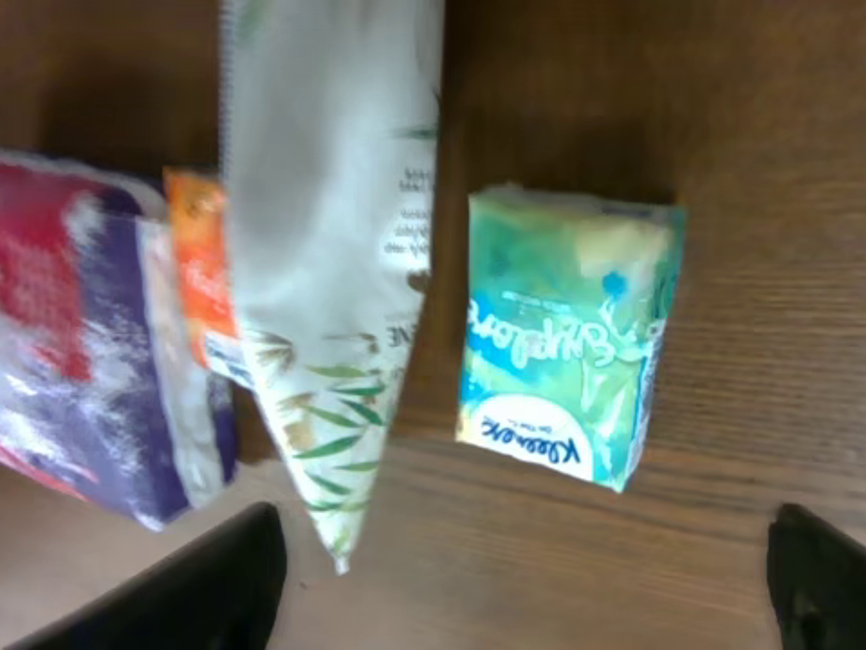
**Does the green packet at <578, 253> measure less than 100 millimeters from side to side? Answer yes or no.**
yes

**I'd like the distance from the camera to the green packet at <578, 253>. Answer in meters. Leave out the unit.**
0.146

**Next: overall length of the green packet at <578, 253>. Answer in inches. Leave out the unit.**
3.0

